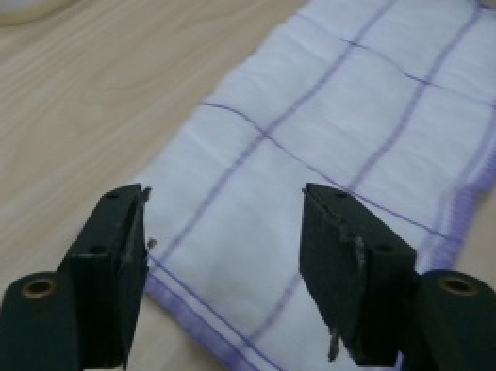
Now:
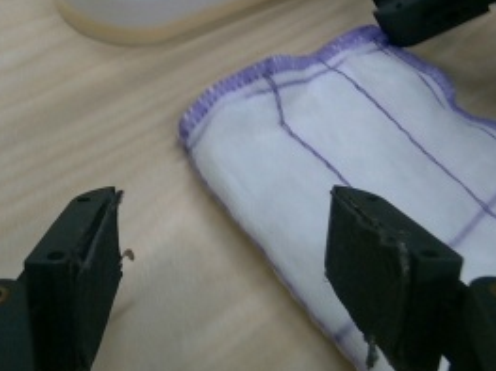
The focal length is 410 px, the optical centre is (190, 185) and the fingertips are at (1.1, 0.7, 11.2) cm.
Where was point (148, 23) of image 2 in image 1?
[25, 4]
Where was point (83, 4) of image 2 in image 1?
out of view
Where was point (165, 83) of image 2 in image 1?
[46, 40]
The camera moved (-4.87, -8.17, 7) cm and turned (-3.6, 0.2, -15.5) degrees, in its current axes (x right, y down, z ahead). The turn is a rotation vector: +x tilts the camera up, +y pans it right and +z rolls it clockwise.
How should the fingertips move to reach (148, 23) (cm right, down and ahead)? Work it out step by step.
In image 1: (25, 4)
Lens distortion: small
Without the rotation = (25, 4) rotated by (3.6, -0.2, 15.5) degrees = (78, -67)
Parallax in y = -67 − 23 = -90 px
Pixels from centre = -67 − 185 = -252 px
Depth = (focal length × move down − pixels from centre × move ahead) / parallax = (410 × (-8.17) − (-252) × 7) / (-90) = (-3349.7 − (-1764)) / (-90) = -1585.7 / (-90) = 17.6 cm
Right of the camera = (x − centre x) × depth / focal length = (148 − 190) × 17.6 / 410 = -1.8 cm
Down from the camera = (y − centre y) × depth / focal length = (23 − 185) × 17.6 / 410 = -7.0 cm
Offset = (right, down, depth) − fingertips = (-1.8, -7.0, 17.6) − (1.1, 0.7, 11.2) = (-2.9, -7.7, 6.4) cm
Would closing now pinch that exact spot? no
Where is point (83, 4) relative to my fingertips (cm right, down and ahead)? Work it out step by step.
In image 1: out of view, so can't triangulate
Estimated depth ≈ 16.4 cm
Right of the camera = (x − centre x) × depth / focal length = (83 − 190) × 16.4 / 410 = -4.3 cm
Down from the camera = (y − centre y) × depth / focal length = (4 − 185) × 16.4 / 410 = -7.2 cm
Offset = (right, down, depth) − fingertips = (-4.3, -7.2, 16.4) − (1.1, 0.7, 11.2) = (-5.4, -7.9, 5.2) cm
Would closing now pinch that exact spot? no
